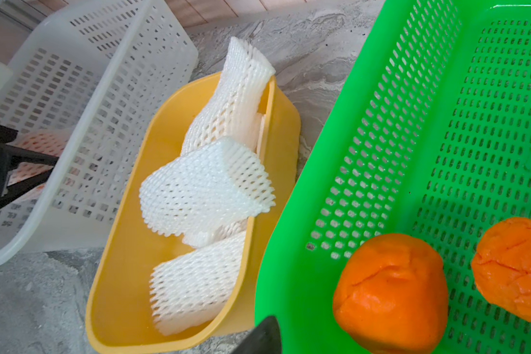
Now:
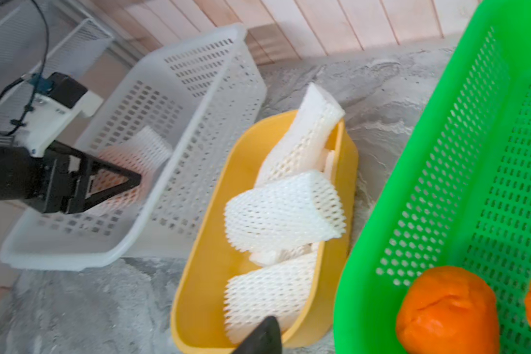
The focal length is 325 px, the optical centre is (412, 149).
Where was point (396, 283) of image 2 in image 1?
[335, 256]
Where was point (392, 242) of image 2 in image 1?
[325, 212]
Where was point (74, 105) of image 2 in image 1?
moved
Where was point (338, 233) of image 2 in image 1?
[266, 207]
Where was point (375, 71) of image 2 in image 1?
[317, 24]
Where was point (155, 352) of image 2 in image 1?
[87, 350]
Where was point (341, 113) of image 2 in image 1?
[270, 71]
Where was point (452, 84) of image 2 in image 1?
[389, 28]
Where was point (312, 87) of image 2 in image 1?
[234, 42]
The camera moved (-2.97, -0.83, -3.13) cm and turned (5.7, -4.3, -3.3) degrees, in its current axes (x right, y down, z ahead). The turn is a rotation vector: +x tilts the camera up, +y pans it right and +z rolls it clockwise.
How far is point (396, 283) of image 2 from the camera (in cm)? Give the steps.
Same point in image 1: (335, 256)
Lens distortion: small, but non-square pixels can throw off triangulation
Estimated depth ≈ 25.1 cm
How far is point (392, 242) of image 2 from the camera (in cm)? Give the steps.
Same point in image 1: (325, 212)
Lens distortion: small, but non-square pixels can throw off triangulation
Estimated depth ≈ 24.5 cm
